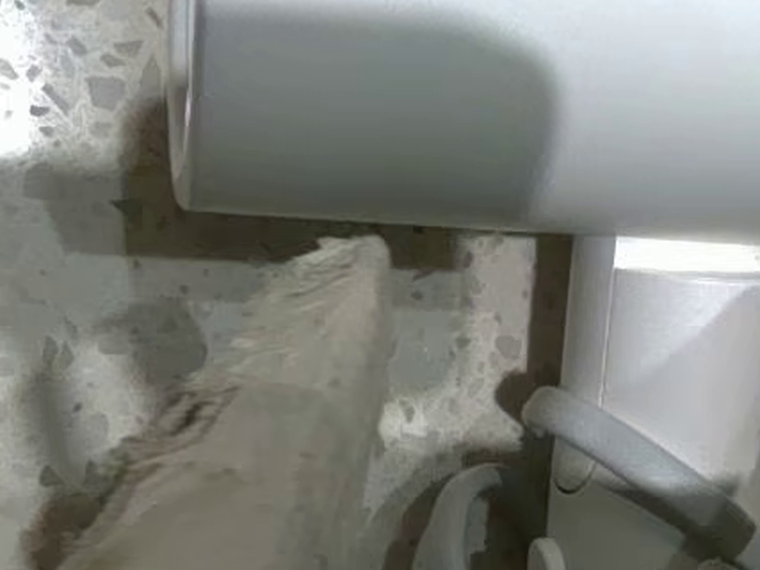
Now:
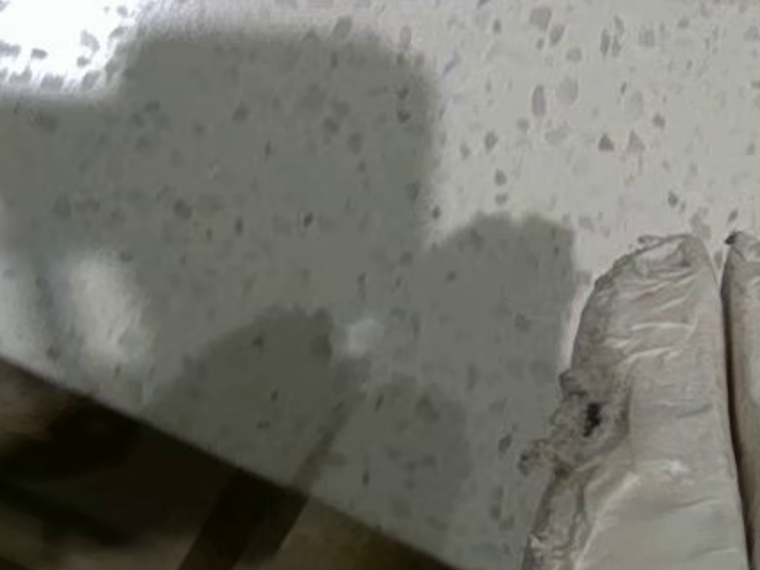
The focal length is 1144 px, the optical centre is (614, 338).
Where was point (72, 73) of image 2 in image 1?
out of view
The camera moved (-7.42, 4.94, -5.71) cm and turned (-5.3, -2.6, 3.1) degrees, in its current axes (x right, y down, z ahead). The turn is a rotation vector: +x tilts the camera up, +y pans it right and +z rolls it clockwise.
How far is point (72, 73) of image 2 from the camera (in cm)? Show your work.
In image 1: out of view, so can't triangulate
Depth by eye ≈ 15.9 cm
